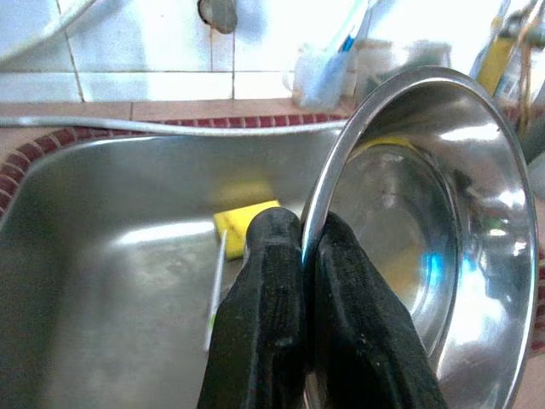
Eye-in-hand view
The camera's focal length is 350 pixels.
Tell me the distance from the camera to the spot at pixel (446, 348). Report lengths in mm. About 175 millimeters.
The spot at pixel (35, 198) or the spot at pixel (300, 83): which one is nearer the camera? The spot at pixel (35, 198).
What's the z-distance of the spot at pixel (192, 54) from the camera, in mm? About 425 millimeters.
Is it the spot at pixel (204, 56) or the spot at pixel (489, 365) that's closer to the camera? The spot at pixel (489, 365).
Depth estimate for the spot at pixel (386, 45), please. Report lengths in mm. About 416 millimeters.
